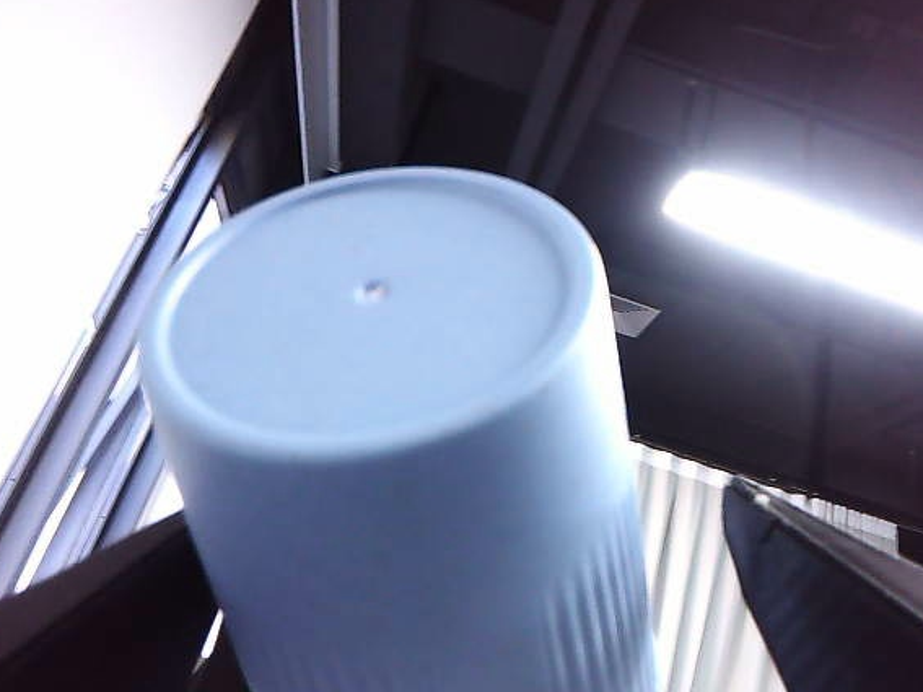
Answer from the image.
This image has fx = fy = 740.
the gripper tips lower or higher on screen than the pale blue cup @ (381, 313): lower
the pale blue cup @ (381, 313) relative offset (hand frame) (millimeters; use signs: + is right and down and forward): [-12, -46, -32]
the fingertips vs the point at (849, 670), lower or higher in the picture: higher
